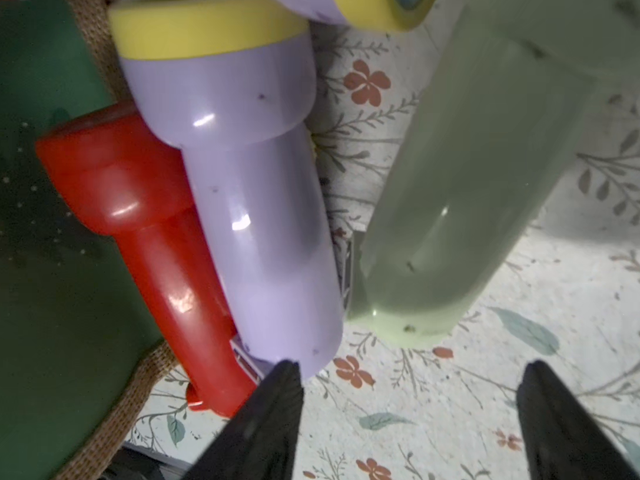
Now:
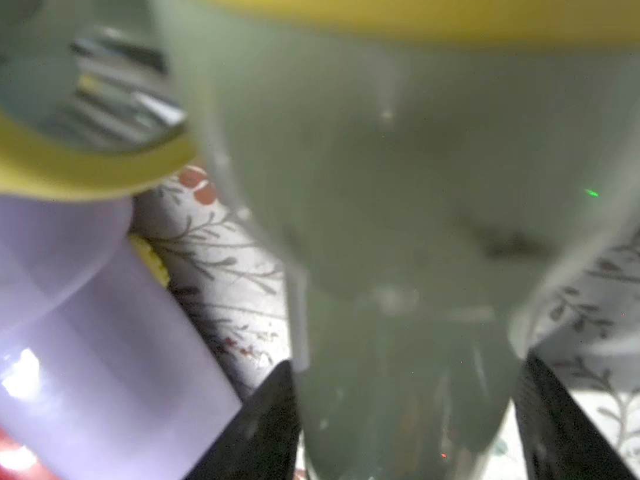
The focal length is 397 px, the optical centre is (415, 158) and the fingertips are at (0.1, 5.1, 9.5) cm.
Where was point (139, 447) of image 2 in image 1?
[282, 280]
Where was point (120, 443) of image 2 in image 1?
[273, 271]
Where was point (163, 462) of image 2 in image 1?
[291, 300]
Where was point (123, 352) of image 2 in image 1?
[296, 194]
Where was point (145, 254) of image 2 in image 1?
[308, 136]
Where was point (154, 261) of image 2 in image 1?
[312, 143]
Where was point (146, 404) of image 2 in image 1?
[301, 244]
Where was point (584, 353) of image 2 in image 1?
[637, 247]
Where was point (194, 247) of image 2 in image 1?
[337, 141]
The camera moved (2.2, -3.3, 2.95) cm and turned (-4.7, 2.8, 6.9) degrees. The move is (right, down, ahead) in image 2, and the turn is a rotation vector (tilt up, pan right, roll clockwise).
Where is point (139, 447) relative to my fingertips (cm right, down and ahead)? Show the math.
Same point in image 1: (282, 280)
Lens distortion: small
Corrected for the turn = (282, 280) rotated by (4.7, -2.8, -6.9) degrees = (277, 263)
Disparity in y = 263 - 447 = -184 px
Pixels from centre = 263 - 158 = 105 px
Depth = (focal length * move down - pixels from centre * move ahead) / disparity = (397 * (-3.3) - 105 * 2.95) / (-184) = (-1310.1 - 309.75) / (-184) = -1619.85 / (-184) = 8.8 cm
Right of the camera ≈ -6.1 cm
Down from the camera ≈ 6.0 cm
Offset = (right, down, depth) - fingertips = (-6.1, 6.0, 8.8) - (0.1, 5.1, 9.5) = (-6.2, 0.9, -0.7) cm
Would closing now pinch that exact spot? no
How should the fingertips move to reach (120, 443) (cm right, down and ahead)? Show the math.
Same point in image 1: (273, 271)
Lens distortion: small
Corrected for the turn = (273, 271) rotated by (4.7, -2.8, -6.9) degrees = (267, 255)
Disparity in y = 255 - 443 = -188 px
Pixels from centre = 255 - 158 = 97 px
Depth = (focal length * move down - pixels from centre * move ahead) / disparity = (397 * (-3.3) - 97 * 2.95) / (-188) = (-1310.1 - 286.15) / (-188) = -1596.25 / (-188) = 8.5 cm
Right of the camera ≈ -6.3 cm
Down from the camera ≈ 5.7 cm
Offset = (right, down, depth) - fingertips = (-6.3, 5.7, 8.5) - (0.1, 5.1, 9.5) = (-6.4, 0.6, -1.0) cm
Would closing now pinch that exact spot? no
